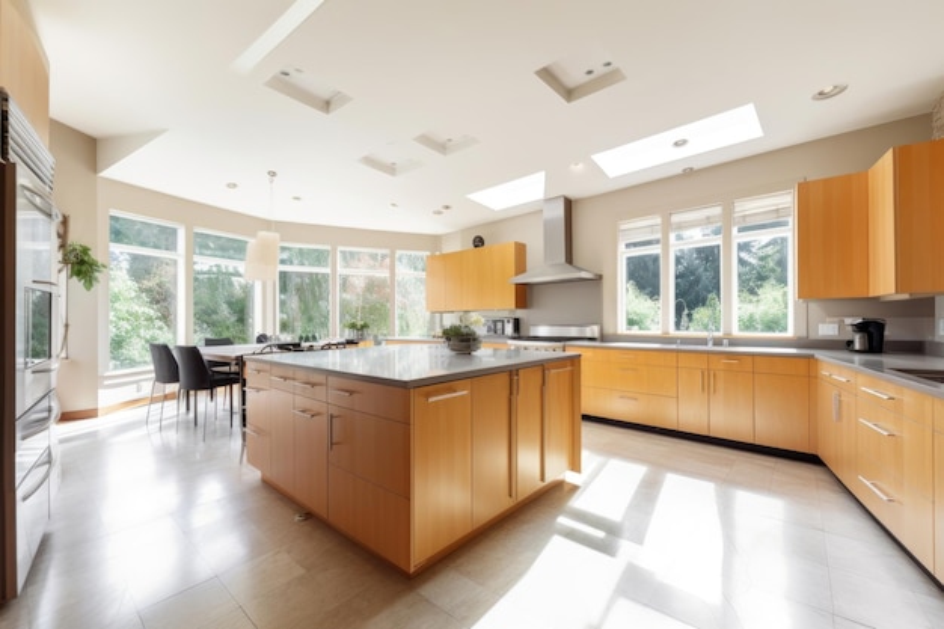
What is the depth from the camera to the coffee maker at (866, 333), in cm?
288.5
